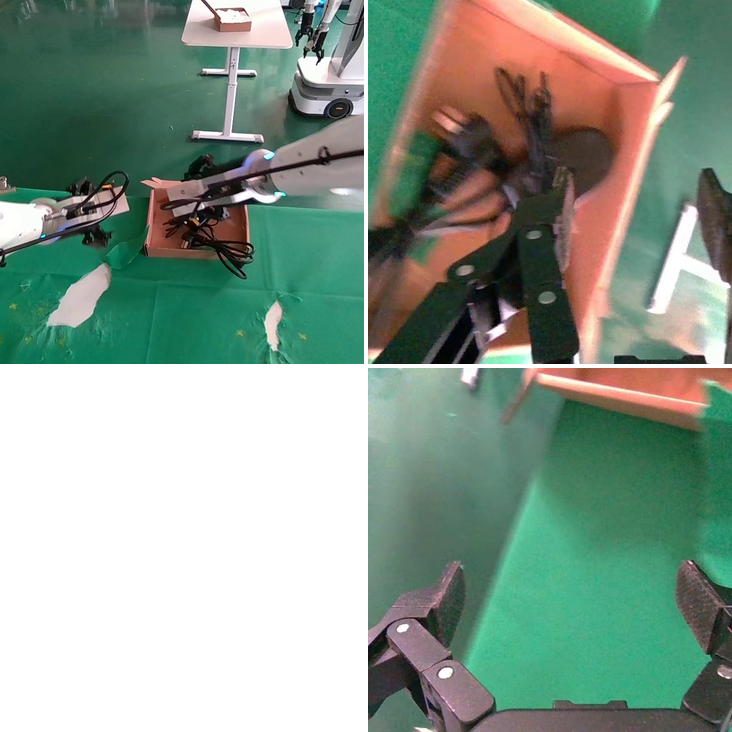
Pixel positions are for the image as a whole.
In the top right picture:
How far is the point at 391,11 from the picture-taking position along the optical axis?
0.26 meters

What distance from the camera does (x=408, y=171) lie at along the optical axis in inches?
11.06

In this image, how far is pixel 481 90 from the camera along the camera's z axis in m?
0.30

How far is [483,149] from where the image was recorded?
29.5cm

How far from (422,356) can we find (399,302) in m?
0.23

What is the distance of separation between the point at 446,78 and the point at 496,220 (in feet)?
0.35

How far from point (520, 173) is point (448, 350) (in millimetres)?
226

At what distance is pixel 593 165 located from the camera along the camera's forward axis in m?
0.35

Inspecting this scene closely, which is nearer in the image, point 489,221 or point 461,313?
point 461,313

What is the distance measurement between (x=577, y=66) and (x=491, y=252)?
0.841ft

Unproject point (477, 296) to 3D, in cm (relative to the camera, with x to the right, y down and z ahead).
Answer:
(-1.7, 2.7, 10.1)

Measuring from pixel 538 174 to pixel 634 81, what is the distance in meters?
0.12

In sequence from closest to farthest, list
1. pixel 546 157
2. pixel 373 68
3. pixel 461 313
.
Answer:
pixel 461 313, pixel 373 68, pixel 546 157

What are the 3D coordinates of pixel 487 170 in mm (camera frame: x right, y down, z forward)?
(-44, -8, 304)

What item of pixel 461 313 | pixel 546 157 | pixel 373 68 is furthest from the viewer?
pixel 546 157

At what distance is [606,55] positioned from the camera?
1.021 feet

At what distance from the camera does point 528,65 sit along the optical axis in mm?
316

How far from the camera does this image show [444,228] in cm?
29.2

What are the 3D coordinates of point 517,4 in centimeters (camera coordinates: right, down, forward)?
(-2.1, -11.8, 27.2)

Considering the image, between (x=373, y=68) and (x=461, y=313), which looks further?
(x=373, y=68)

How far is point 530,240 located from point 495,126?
8.09 inches

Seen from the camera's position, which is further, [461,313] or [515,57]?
[515,57]

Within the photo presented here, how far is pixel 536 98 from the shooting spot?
0.32 m
